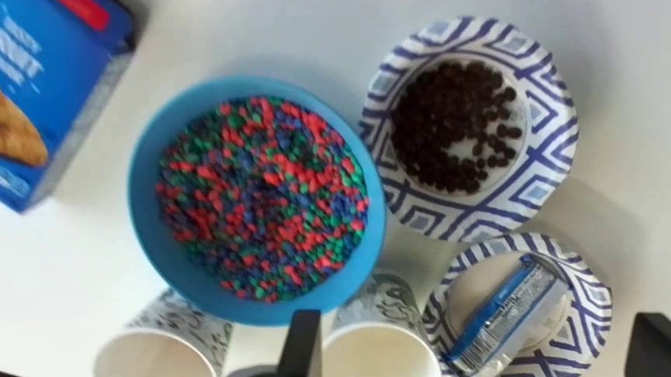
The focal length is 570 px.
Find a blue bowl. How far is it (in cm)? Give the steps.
Pixel: (185, 276)
Edges: (137, 237), (373, 162)
Apparent span = sqrt((373 - 137)^2 + (237 - 162)^2) = 248 px
Actual span: about 17.3 cm
Depth = focal length * actual span / apparent span = 570 * 17.3 / 248 = 39.8 cm
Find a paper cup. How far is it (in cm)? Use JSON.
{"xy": [164, 351], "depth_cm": 47.2}
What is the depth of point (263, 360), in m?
0.526
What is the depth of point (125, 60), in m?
0.403
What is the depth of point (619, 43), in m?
0.394
